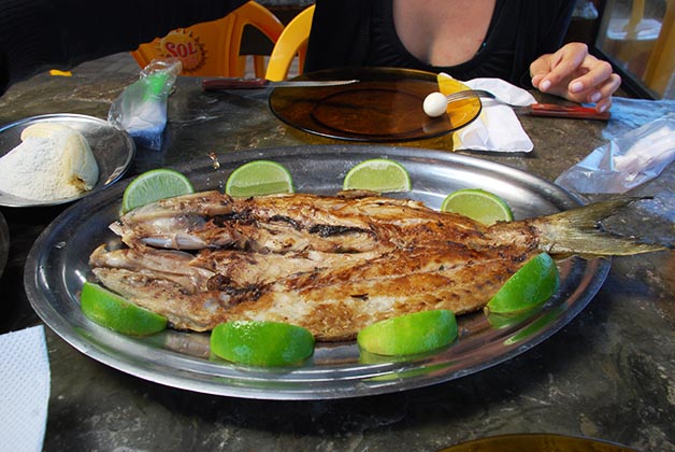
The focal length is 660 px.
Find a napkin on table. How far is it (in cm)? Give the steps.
Position in the image: (496, 119)
Opposite edges: (484, 150), (510, 83)
Span in the image = √((510 - 484)² + (150 - 83)²) = 72 px
Real span ≈ 7.1 cm
Depth = focal length · real span / span in the image = 660 · 7.1 / 72 = 65.1 cm
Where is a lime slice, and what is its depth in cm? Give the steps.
Position in the image: (261, 342)
Opposite edges: (211, 340), (313, 345)
Span in the image = √((313 - 211)² + (345 - 340)²) = 102 px
Real span ≈ 6.5 cm
Depth = focal length · real span / span in the image = 660 · 6.5 / 102 = 42.1 cm
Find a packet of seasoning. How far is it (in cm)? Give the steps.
Position in the image: (146, 103)
Opposite edges: (132, 137), (164, 59)
Span in the image = √((164 - 132)² + (137 - 59)²) = 84 px
Real span ≈ 8.5 cm
Depth = focal length · real span / span in the image = 660 · 8.5 / 84 = 66.8 cm
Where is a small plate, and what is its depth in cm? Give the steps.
Position in the image: (369, 107)
Opposite edges: (270, 102), (478, 109)
Span in the image = √((478 - 270)² + (109 - 102)²) = 208 px
Real span ≈ 21.6 cm
Depth = focal length · real span / span in the image = 660 · 21.6 / 208 = 68.5 cm
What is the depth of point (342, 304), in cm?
45.4
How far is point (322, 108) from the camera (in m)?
0.69
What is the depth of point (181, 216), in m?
0.51
